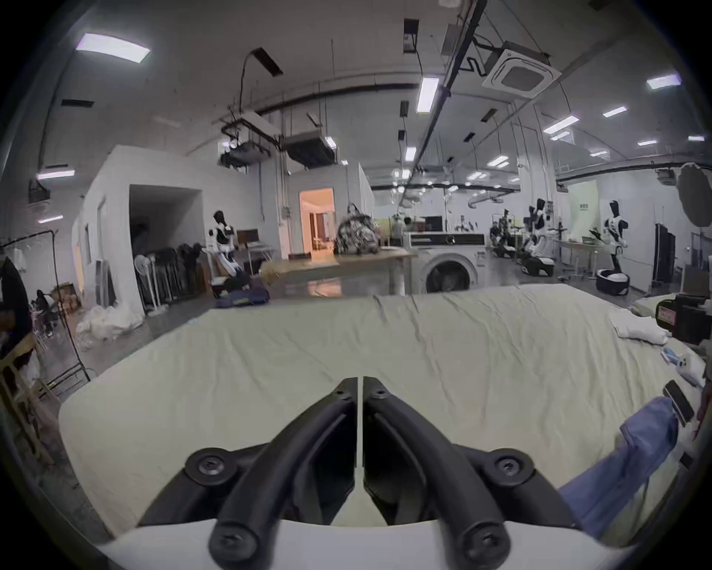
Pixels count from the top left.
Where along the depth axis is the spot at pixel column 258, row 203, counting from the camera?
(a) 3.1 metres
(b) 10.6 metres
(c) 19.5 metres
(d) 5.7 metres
d

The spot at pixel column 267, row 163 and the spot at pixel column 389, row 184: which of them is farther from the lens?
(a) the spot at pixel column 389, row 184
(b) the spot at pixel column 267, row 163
a

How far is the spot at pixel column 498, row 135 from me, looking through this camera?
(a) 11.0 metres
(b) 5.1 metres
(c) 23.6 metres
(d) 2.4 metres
b

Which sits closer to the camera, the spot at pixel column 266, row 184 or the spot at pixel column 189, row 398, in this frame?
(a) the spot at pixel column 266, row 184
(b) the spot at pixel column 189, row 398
b

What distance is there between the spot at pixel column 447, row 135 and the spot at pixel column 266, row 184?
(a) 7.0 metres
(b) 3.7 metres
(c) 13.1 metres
a

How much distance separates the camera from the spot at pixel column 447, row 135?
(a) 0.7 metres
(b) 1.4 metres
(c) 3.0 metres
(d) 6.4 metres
d

